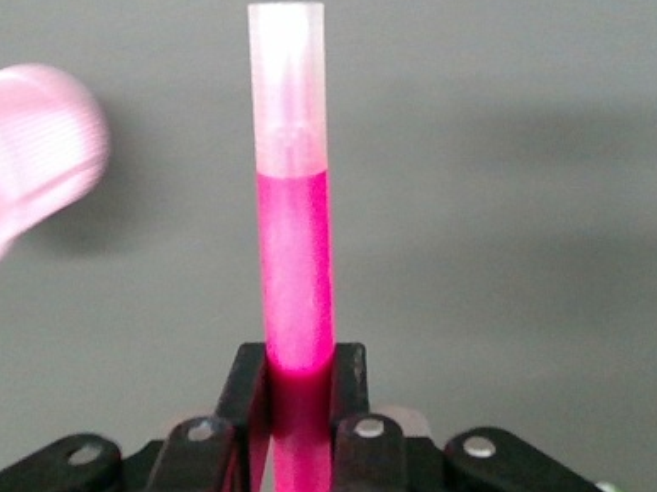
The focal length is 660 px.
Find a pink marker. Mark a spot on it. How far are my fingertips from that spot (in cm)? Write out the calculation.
Where the fingertips would meet: pixel (303, 410), depth ≈ 16.4 cm
Pink marker: pixel (294, 257), depth ≈ 13.8 cm
Ahead = object depth - fingertip depth = 13.8 - 16.4 = -2.6 cm
Right of the fingertips ≈ 0.0 cm
Down from the fingertips ≈ -4.2 cm
Total distance = sqrt(ahead^2 + right^2 + down^2) = sqrt((-2.6)^2 + 0.0^2 + (-4.2)^2) = 4.9 cm
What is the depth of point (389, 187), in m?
0.359
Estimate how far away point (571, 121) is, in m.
0.344
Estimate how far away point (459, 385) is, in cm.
38.7
